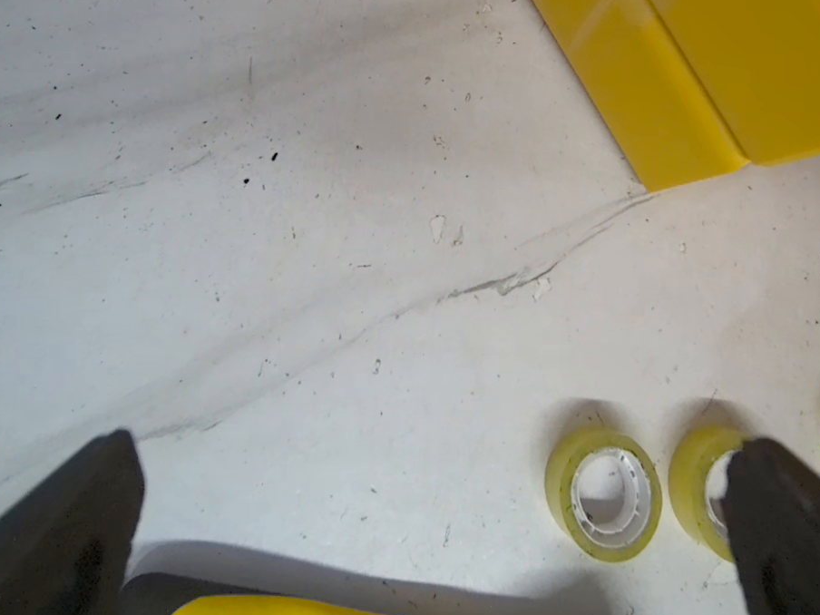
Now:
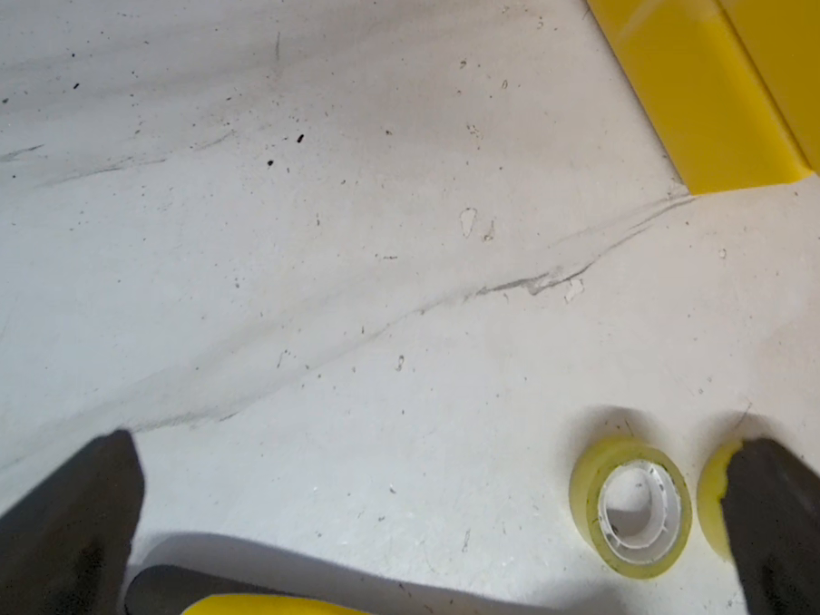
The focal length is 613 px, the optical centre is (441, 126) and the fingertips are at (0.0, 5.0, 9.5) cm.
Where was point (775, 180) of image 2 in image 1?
[717, 172]
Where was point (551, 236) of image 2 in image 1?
[518, 238]
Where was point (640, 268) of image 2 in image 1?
[604, 264]
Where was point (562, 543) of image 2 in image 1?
[539, 533]
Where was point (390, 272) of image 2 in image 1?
[364, 279]
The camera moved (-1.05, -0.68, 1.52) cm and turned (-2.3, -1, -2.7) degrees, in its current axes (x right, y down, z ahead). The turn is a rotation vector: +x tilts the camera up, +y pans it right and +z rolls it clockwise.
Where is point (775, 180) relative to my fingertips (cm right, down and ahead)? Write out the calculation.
Same point in image 1: (717, 172)
Lens distortion: small
With the camera's turn undone = (717, 172) rotated by (2.3, 1, 2.7) degrees = (727, 161)
Disparity in x = 727 - 775 = -48 px
Pixels from centre = 727 - 441 = 286 px
Depth = (focal length × move right - pixels from centre × move ahead) / disparity = (613 × (-1.05) - 286 × 1.52) / (-48) = (-643.65 - 434.72) / (-48) = -1078.37 / (-48) = 22.5 cm
Right of the camera = (x - centre x) × depth / focal length = (775 - 441) × 22.5 / 613 = 12.3 cm
Down from the camera = (y - centre y) × depth / focal length = (180 - 126) × 22.5 / 613 = 2.0 cm
From the fingertips = (right, down, depth) - fingertips = (12.3, 2.0, 22.5) - (0.0, 5.0, 9.5) = (12.3, -3.0, 13.0) cm
Would the fingertips close on that exact spot? no
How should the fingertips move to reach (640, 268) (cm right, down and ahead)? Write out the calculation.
Same point in image 1: (604, 264)
Lens distortion: small
With the camera's turn undone = (604, 264) rotated by (2.3, 1, 2.7) degrees = (608, 247)
Disparity in x = 608 - 640 = -32 px
Pixels from centre = 608 - 441 = 167 px
Depth = (focal length × move right - pixels from centre × move ahead) / disparity = (613 × (-1.05) - 167 × 1.52) / (-32) = (-643.65 - 253.84) / (-32) = -897.49 / (-32) = 28.0 cm
Right of the camera ≈ 9.2 cm
Down from the camera ≈ 6.1 cm
From the fingertips = (right, down, depth) - fingertips = (9.2, 6.1, 28.0) - (0.0, 5.0, 9.5) = (9.2, 1.1, 18.5) cm
Would the fingertips close on that exact spot? no
